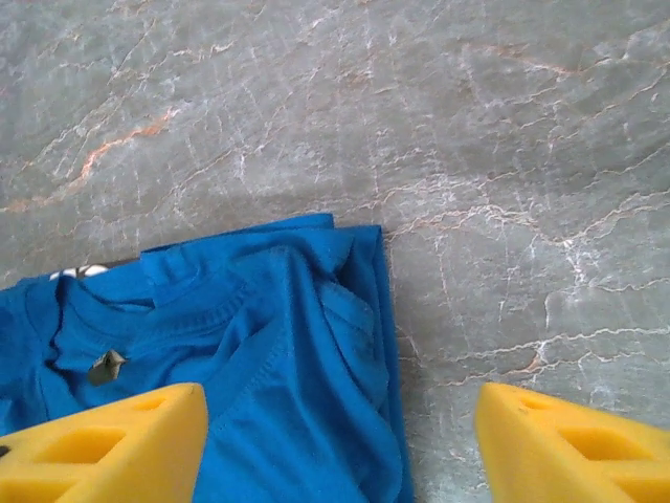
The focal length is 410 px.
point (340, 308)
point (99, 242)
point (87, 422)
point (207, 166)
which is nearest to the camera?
point (87, 422)

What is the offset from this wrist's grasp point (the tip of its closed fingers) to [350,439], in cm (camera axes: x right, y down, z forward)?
(0.4, 3.5, 5.7)

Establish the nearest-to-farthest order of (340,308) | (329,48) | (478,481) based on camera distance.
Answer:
(340,308) → (478,481) → (329,48)

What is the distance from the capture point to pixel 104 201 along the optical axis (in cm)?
27.0

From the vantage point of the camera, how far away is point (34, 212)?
297 mm

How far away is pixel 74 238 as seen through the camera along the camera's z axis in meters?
0.279

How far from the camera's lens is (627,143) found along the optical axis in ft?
0.533

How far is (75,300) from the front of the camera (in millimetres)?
235

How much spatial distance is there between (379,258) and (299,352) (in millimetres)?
61

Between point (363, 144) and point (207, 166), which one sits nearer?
point (363, 144)

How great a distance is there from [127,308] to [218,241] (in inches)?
2.97

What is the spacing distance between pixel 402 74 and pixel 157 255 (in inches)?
5.79

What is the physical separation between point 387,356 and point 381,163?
0.092m

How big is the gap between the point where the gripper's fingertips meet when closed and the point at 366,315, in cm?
6.5

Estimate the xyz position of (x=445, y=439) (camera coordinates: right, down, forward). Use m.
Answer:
(0.048, 0.086, 0.183)

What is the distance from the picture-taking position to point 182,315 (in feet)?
0.647

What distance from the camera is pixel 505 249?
0.582 ft

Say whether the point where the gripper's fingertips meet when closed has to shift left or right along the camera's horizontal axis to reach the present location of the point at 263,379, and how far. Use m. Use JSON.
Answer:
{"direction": "left", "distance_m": 0.030}

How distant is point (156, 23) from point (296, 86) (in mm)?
118

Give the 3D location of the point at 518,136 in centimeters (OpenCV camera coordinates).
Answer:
(7.8, -4.9, 17.8)

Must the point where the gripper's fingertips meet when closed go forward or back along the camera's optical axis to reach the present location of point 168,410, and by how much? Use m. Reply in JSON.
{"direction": "back", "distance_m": 0.017}

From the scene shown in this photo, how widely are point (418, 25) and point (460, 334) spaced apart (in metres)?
0.148

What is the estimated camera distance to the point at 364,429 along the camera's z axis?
15.0 cm

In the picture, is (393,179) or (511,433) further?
(393,179)

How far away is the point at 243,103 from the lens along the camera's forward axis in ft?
0.763

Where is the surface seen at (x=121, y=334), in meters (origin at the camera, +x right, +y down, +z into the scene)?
(-0.112, 0.045, 0.210)

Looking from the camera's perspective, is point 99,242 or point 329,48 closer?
point 329,48
